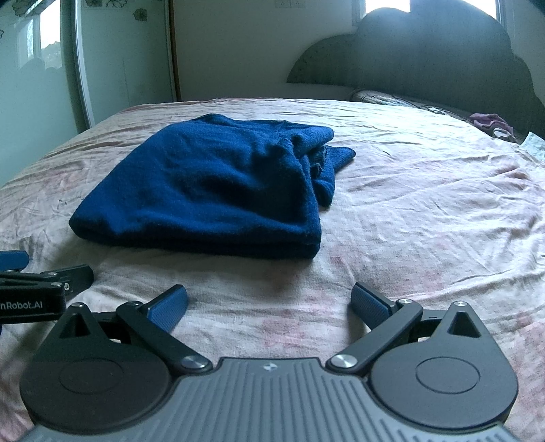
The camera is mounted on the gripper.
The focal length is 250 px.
Which is the far one, the spot at 263,351 or the headboard at 426,57?
A. the spot at 263,351
B. the headboard at 426,57
B.
Is the spot at 312,209 farther from the camera than the spot at 257,26?
A. Yes
B. No
B.
Which object, the spot at 121,251 or the spot at 338,166, has more distance to the camera?
A. the spot at 121,251
B. the spot at 338,166
B.
I'm trying to figure out if the spot at 425,70 or the spot at 401,294 is closer to the camera. Which?
A. the spot at 425,70
B. the spot at 401,294
B.
